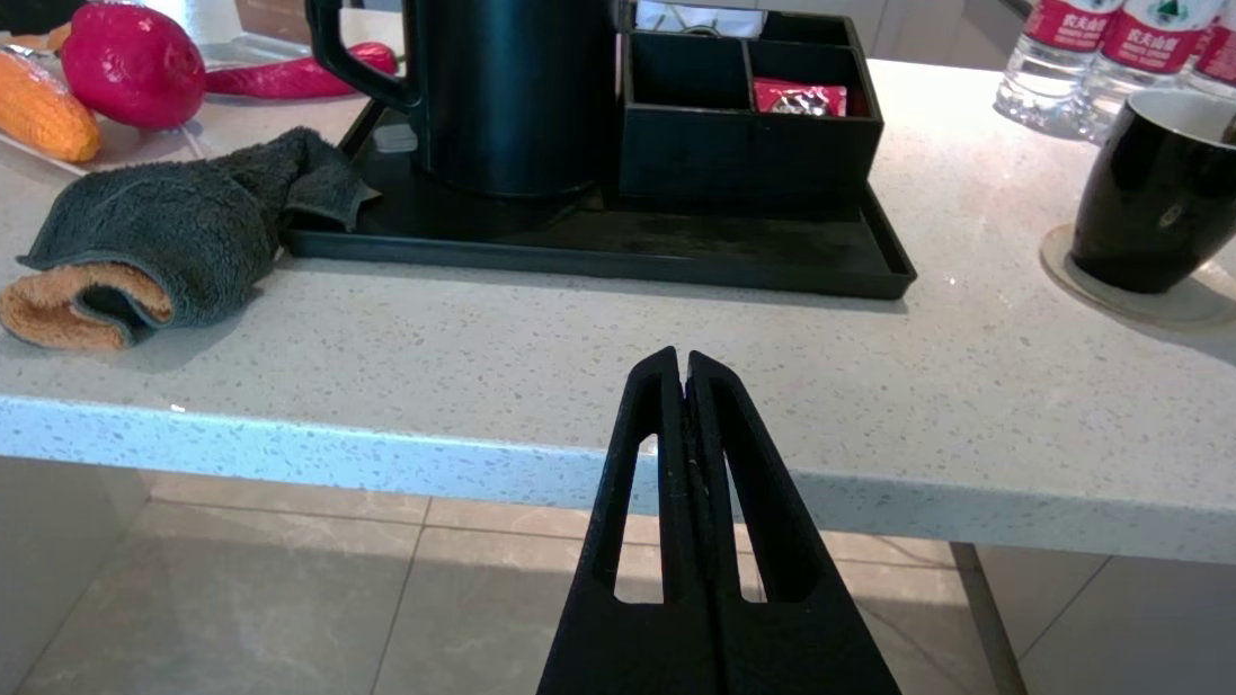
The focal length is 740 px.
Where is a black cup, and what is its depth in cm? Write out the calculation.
Position in the image: (1182, 187)
Opposite edges: (1105, 145), (1230, 237)
Span in the image = √((1230 - 1105)² + (237 - 145)²) = 155 px
True span ≈ 8.6 cm
Distance from the camera = focal length × true span / span in the image = 740 × 8.6 / 155 = 41.1 cm
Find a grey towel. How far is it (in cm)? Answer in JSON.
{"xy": [170, 217], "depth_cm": 32.0}
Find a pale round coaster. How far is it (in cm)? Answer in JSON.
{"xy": [1207, 302], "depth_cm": 44.7}
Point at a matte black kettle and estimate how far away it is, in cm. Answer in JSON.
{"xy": [500, 94], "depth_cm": 42.5}
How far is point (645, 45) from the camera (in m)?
0.496
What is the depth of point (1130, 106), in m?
0.430
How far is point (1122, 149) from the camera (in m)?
0.413
